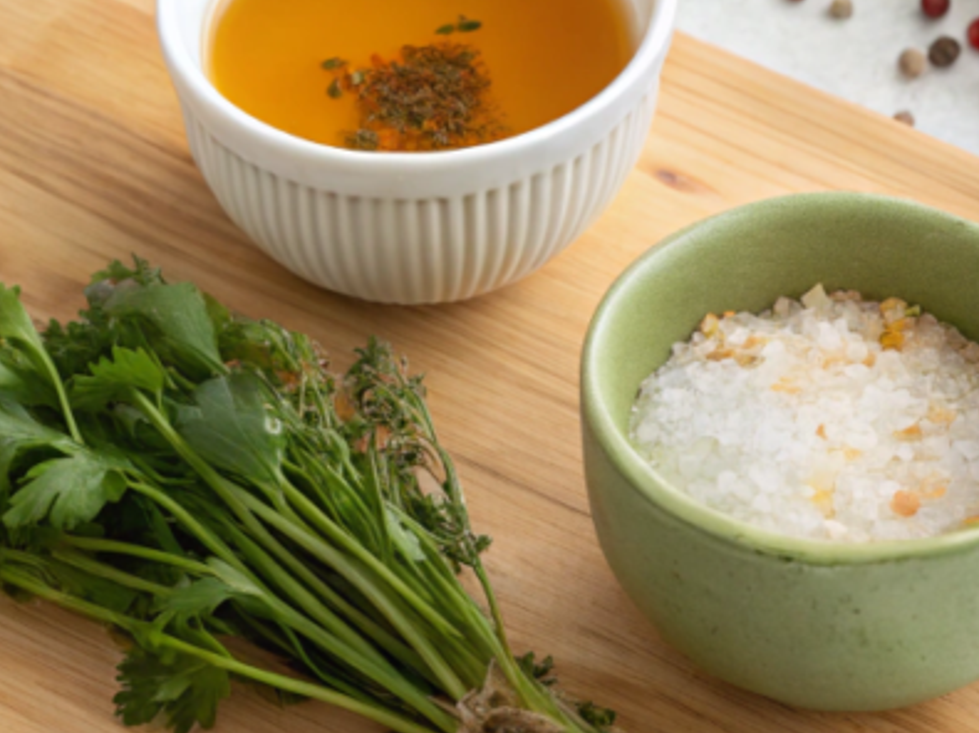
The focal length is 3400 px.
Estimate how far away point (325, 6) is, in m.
0.595
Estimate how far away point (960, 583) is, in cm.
49.4
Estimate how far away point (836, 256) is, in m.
0.544
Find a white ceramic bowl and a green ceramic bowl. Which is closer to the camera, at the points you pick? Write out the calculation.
White ceramic bowl: at (412, 189), depth ≈ 55.1 cm
Green ceramic bowl: at (848, 585), depth ≈ 49.3 cm
Comparison: 49.3 < 55.1
Closer to the camera: green ceramic bowl
